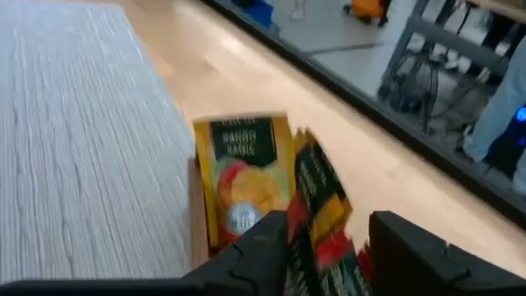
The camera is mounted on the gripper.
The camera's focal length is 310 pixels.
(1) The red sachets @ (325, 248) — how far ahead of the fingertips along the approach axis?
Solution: Still 0.013 m.
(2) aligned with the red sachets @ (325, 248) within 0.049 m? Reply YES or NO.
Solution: YES.
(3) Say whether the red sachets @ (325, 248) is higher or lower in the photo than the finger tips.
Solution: In the photo, the red sachets @ (325, 248) appears lower than the finger tips.
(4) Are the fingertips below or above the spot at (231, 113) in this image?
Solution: In the image, the fingertips are below the spot at (231, 113).
